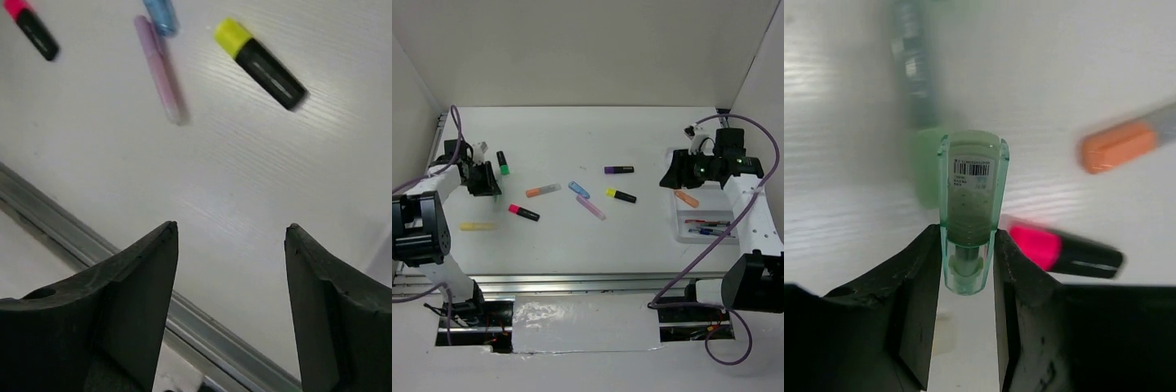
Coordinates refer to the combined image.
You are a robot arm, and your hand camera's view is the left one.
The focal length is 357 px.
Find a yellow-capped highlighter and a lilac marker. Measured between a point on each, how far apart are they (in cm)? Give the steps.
Yellow-capped highlighter: pixel (261, 62), depth ~ 32.1 cm
Lilac marker: pixel (158, 68), depth ~ 36.9 cm
Difference across the image ~ 10.6 cm
Depth difference = 36.9 - 32.1 = 4.8 cm
Distance = sqrt(difference across the image**2 + depth difference**2) = sqrt(10.6**2 + 4.8**2) = 11.6 cm
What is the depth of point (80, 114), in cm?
44.4
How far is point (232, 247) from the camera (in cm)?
37.1
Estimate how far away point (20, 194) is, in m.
0.514
